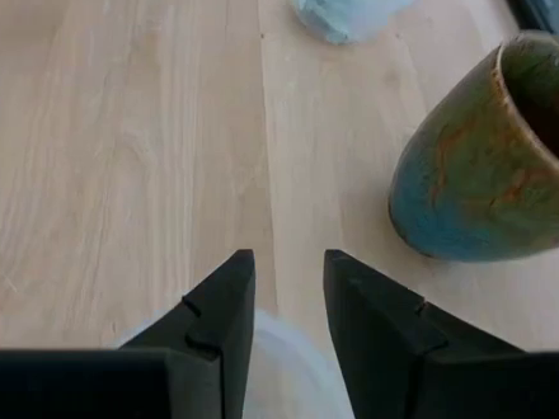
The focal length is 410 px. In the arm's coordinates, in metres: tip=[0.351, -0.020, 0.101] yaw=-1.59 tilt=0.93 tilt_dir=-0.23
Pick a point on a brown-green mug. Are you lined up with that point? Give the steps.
Brown-green mug: pixel (522, 173)
Where the gripper would land, going straight down: (208, 346)
Offset right in the picture ≈ 0.111 m
Offset up in the picture ≈ 0.056 m
Picture right, in the arm's axes = (cos(yaw), sin(yaw)) = (cos(-1.59), sin(-1.59)) = (-0.019, -1.000)
Picture up, in the arm's axes = (-sin(yaw), cos(yaw)) = (1.000, -0.019)
Move = offset right × picture right + offset up × picture up = 0.111 × (-0.019, -1.000) + 0.056 × (1.000, -0.019) = (0.054, -0.112) m
Target = tip + move = (0.351, -0.020) + (0.054, -0.112) = (0.405, -0.132) m
Length of the move = √(0.054² + (-0.112)²) = 0.124 m
Lined up (within 0.02 m)? 0.124 ≥ 0.02, so no
